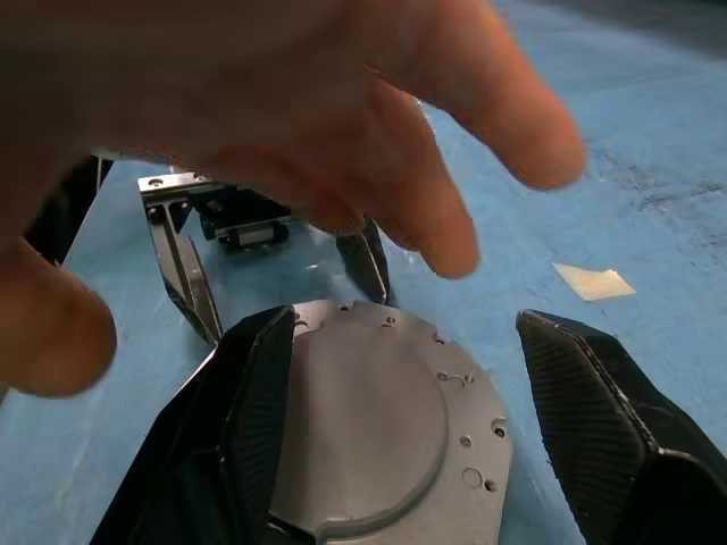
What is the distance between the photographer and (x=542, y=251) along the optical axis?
0.245 metres

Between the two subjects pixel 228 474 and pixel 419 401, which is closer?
pixel 228 474

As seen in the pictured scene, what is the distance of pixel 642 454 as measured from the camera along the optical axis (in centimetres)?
6.0

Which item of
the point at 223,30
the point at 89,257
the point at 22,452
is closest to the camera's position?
the point at 223,30

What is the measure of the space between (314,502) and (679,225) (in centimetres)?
26.4

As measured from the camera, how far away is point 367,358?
0.130 meters

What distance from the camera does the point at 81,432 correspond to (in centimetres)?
18.5

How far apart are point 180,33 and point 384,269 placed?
156mm

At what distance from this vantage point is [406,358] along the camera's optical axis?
0.434 feet

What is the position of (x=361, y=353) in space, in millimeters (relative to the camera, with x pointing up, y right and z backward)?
(-23, 2, -132)

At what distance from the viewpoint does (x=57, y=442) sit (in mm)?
184

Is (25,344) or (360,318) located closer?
(25,344)

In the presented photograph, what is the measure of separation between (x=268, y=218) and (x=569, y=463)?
19.6 cm

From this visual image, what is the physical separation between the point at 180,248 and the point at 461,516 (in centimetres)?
15.4

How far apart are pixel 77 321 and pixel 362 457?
0.218 ft

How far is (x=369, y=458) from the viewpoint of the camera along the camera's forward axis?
0.344 ft

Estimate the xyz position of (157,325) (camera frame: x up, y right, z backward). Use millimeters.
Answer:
(-26, -102, -231)

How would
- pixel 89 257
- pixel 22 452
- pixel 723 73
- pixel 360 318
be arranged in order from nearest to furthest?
pixel 360 318, pixel 22 452, pixel 89 257, pixel 723 73

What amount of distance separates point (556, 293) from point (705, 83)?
34.4 centimetres

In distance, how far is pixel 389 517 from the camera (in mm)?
97

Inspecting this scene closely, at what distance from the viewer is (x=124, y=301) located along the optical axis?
24.9 centimetres

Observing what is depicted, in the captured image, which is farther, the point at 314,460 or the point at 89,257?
the point at 89,257

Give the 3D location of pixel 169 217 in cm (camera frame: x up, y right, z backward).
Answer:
(2.6, -8.4, -20.3)
